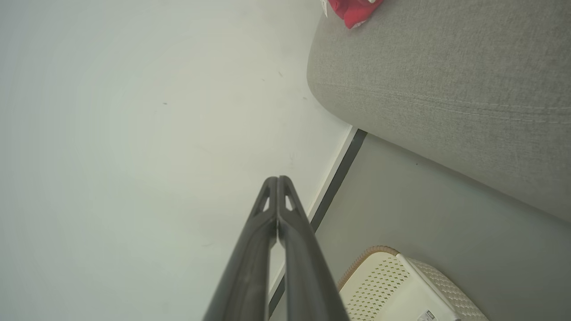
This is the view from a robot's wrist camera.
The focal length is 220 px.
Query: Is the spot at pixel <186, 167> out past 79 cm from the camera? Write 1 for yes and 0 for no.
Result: 0
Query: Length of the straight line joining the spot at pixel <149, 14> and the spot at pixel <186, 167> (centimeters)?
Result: Estimated: 36 cm.
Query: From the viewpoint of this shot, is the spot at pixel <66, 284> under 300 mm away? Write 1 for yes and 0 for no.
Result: 0
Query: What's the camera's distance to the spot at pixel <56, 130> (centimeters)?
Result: It's 48 cm away.
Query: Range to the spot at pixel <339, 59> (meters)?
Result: Around 0.32 m.
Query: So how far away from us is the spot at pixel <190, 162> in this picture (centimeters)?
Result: I'd estimate 59 cm.
